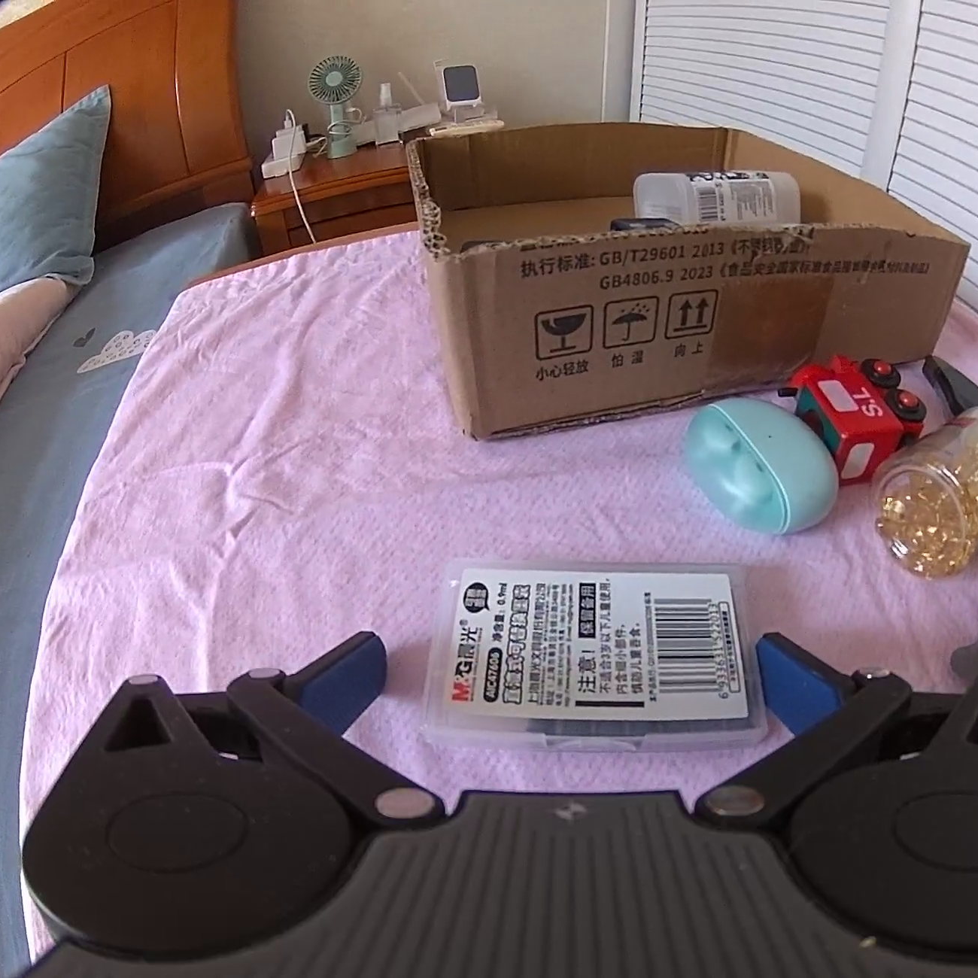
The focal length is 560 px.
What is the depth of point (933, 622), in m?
0.155
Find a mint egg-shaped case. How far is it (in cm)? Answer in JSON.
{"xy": [761, 475], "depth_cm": 17.2}
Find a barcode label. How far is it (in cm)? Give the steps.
Pixel: (599, 651)
Edge pixels: (445, 642), (739, 648)
Apparent span = sqrt((739 - 445)^2 + (648 - 642)^2) = 294 px
True span ≈ 7.9 cm
Distance from the camera = focal length * true span / apparent span = 560 * 7.9 / 294 = 15.0 cm
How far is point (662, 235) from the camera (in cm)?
16.3
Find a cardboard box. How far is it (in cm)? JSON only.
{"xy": [652, 332], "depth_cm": 19.1}
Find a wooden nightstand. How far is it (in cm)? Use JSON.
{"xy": [329, 200], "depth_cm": 70.4}
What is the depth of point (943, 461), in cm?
14.8
